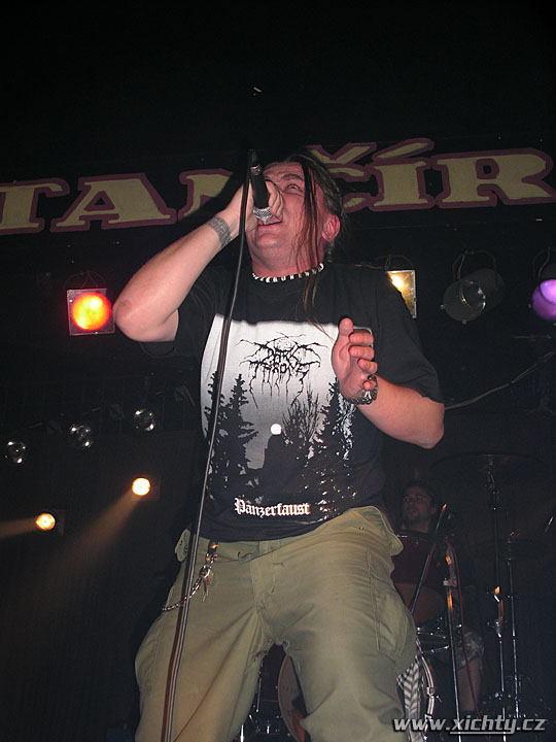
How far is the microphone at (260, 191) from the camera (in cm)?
166.0
